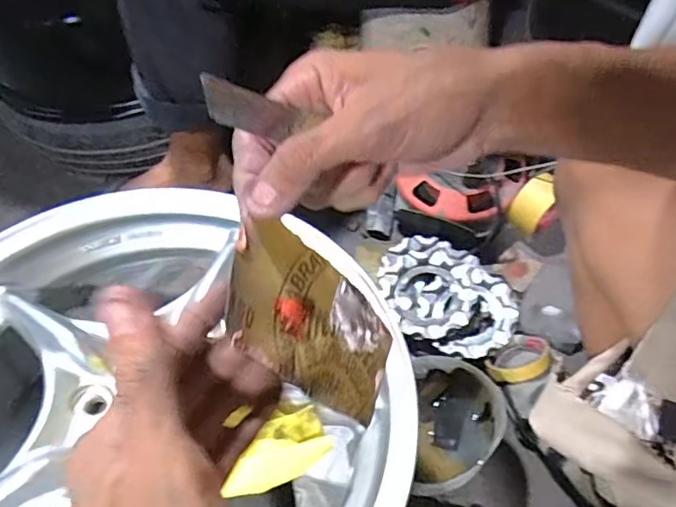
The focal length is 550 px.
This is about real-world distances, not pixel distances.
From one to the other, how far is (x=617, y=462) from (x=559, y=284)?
43.0 centimetres

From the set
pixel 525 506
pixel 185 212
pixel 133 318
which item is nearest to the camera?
pixel 133 318

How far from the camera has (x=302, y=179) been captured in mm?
240

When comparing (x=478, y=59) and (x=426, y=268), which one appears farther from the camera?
(x=426, y=268)

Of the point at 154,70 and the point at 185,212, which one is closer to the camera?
the point at 185,212

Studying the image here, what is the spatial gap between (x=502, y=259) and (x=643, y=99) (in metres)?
0.584

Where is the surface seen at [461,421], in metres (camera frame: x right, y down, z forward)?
(0.159, 0.215, 0.694)

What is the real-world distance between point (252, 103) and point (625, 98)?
194mm

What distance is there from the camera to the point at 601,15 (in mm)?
810

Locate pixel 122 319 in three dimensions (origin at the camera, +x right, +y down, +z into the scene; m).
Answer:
(-0.069, 0.021, 0.182)

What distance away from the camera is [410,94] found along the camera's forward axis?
237 millimetres

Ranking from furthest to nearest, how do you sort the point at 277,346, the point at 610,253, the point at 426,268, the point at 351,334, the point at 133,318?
the point at 426,268 → the point at 610,253 → the point at 351,334 → the point at 277,346 → the point at 133,318

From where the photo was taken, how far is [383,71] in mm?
249

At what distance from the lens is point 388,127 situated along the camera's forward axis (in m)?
0.234

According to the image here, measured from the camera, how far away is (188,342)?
0.784 ft

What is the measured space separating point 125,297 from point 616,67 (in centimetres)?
25.6

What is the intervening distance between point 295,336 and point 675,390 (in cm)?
32.7

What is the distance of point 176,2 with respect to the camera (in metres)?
0.618

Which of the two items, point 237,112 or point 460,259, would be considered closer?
point 237,112

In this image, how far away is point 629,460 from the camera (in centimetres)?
41.7

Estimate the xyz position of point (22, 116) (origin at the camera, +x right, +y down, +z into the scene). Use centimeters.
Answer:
(-49.3, -21.5, 89.7)

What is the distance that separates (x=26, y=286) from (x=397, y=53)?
41.3cm

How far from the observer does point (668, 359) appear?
1.314 feet
